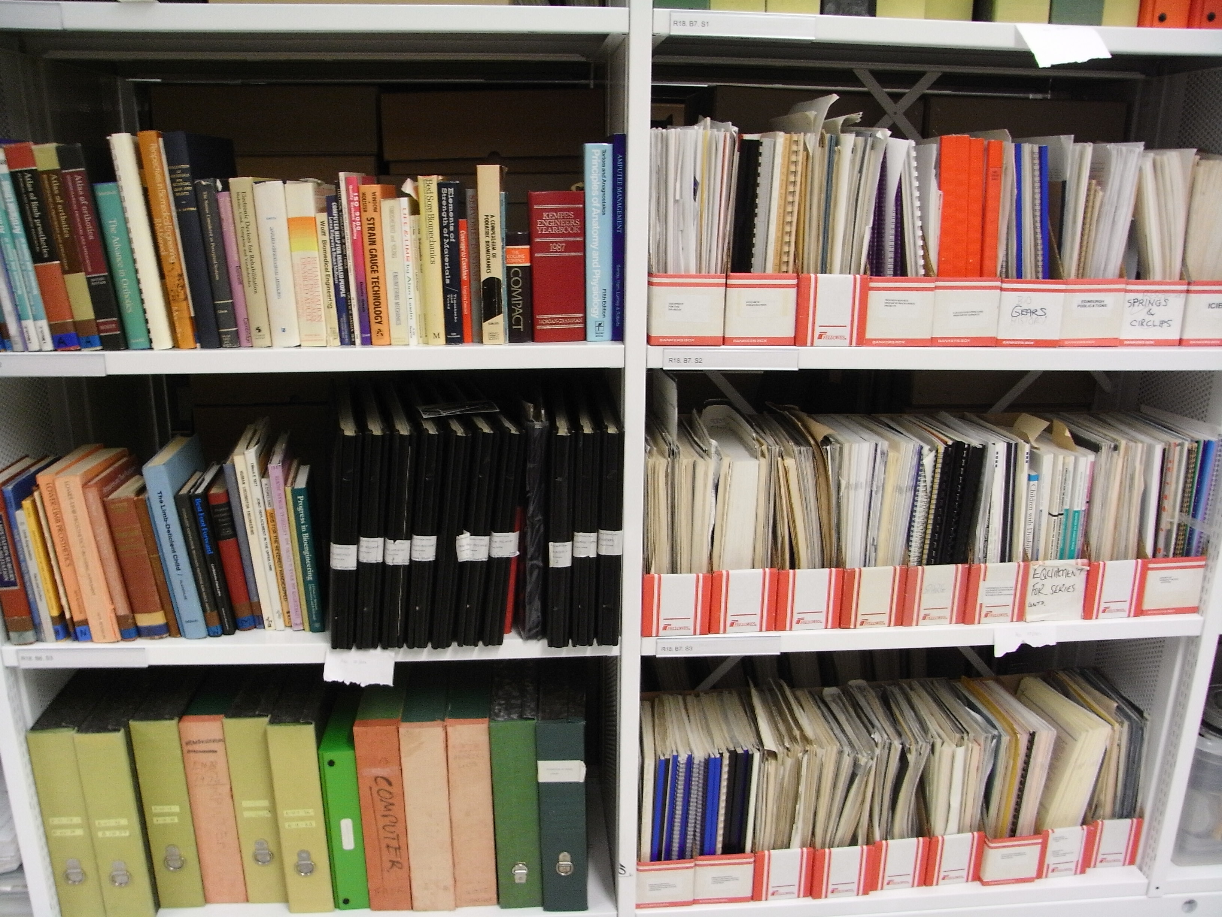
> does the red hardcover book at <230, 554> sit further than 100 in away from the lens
No
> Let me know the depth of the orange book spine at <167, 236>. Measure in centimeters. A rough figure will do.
151 cm
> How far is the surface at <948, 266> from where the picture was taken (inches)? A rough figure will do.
63 in
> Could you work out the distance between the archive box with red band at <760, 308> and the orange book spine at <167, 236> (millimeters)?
841 mm
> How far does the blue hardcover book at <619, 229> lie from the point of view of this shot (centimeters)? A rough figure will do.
154 cm
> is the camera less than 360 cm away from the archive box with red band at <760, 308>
Yes
